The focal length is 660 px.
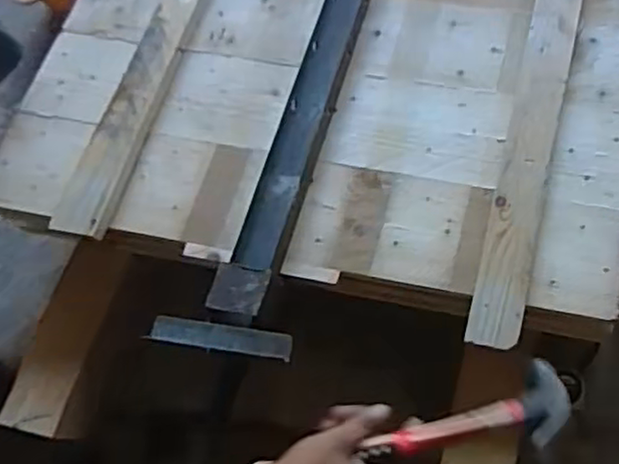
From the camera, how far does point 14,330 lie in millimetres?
1098

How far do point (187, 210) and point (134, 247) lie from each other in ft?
0.520

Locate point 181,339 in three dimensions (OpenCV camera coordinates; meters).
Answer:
(-0.121, 0.110, 0.747)

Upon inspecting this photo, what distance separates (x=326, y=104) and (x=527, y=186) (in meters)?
0.285

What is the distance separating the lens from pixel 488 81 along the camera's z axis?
32.57 inches

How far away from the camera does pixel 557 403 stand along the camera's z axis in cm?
51.3

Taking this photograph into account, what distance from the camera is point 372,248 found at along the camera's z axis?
782 millimetres

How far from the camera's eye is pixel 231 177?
2.861 ft

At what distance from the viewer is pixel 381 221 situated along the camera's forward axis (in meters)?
0.792

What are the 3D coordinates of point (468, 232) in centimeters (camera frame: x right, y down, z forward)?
(18.8, 0.1, 75.1)

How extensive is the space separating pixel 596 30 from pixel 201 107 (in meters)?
0.536

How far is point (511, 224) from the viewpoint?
72.8 centimetres

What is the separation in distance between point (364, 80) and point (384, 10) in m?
0.119

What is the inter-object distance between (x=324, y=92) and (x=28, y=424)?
0.551 meters

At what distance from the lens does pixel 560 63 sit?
2.584 ft

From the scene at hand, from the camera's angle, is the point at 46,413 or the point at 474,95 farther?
the point at 46,413

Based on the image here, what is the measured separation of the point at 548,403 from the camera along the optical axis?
1.703ft

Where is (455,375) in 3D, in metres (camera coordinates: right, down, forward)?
(0.191, 0.184, 0.842)

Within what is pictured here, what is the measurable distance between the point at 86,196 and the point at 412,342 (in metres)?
0.440
